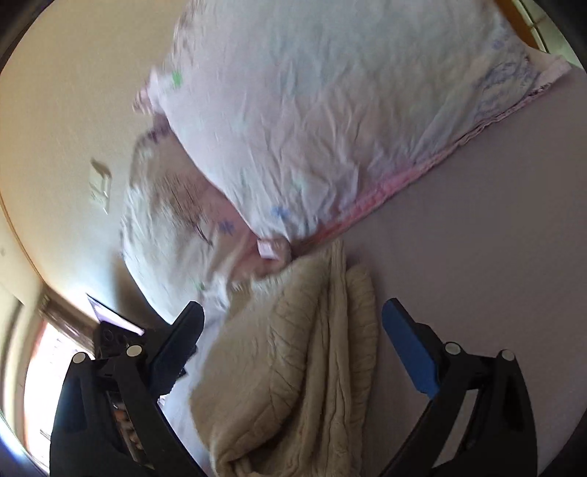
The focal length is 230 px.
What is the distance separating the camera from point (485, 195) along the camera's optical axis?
4.88 inches

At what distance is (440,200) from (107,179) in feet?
2.322

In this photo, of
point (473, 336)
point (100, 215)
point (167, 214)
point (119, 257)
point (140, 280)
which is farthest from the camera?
point (119, 257)

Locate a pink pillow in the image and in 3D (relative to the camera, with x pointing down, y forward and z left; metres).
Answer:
(330, 121), at (-0.093, 0.160, -0.030)

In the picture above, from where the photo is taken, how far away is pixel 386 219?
0.211 metres

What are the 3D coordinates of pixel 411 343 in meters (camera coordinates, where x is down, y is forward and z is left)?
(0.042, 0.076, -0.048)

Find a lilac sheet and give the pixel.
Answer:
[495,228]

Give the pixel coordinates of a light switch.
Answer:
(100,185)

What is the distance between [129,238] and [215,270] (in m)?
0.250

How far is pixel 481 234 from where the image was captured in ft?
0.387

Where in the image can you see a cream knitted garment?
[305, 352]

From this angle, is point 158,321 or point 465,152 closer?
point 465,152

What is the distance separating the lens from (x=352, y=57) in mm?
119

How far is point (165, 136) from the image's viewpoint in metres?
0.303

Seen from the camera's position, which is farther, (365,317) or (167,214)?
(167,214)

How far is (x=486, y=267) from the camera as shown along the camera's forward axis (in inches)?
4.14

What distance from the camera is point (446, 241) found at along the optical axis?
0.142 metres

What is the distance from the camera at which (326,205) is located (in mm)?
229

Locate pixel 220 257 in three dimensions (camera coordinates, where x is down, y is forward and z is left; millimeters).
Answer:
(28, 342, 114)

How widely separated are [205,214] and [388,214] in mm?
254

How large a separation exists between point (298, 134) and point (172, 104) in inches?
6.90
